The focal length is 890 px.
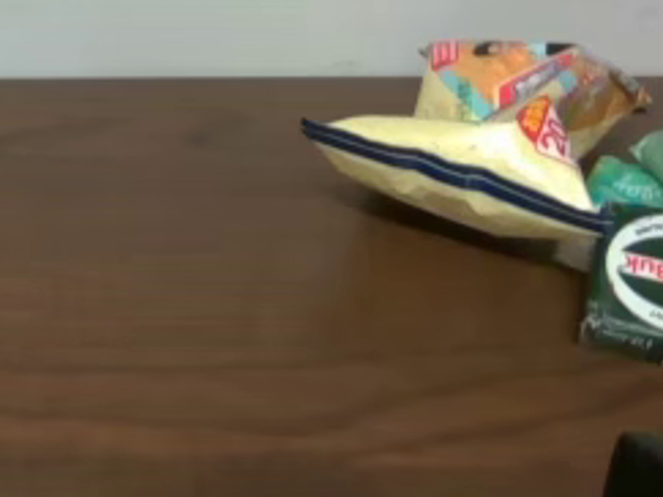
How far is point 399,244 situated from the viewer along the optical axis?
45.0cm

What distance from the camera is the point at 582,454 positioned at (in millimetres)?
346

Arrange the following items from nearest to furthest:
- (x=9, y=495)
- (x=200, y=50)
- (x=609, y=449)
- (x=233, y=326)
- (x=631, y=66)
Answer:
(x=9, y=495)
(x=609, y=449)
(x=233, y=326)
(x=200, y=50)
(x=631, y=66)

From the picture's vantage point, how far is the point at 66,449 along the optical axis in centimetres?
31.4

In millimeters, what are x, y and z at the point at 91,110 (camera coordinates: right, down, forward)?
(-152, -88, 548)

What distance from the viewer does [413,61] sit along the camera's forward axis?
0.616 meters

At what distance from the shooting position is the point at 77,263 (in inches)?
16.11

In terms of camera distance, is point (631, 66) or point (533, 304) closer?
point (533, 304)

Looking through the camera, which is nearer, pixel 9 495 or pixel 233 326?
pixel 9 495

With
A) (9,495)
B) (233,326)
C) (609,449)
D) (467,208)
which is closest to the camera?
(9,495)

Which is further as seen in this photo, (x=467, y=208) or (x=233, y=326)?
(x=467, y=208)

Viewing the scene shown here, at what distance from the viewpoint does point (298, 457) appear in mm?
326

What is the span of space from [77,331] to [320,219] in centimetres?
14.7

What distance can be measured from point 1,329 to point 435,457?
18.3 cm

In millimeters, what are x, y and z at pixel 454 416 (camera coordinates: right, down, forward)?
(44, 63, 355)

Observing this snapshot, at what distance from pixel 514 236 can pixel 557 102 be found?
10.2cm

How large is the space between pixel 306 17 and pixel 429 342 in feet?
0.916

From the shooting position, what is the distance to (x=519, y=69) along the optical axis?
19.86 inches

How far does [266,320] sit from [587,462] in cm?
13.3

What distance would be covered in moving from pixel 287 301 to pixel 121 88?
250 mm

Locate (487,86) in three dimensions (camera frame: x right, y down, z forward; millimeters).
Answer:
(80, -88, 503)

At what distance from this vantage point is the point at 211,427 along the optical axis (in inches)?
13.13

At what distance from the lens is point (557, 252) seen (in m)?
0.441
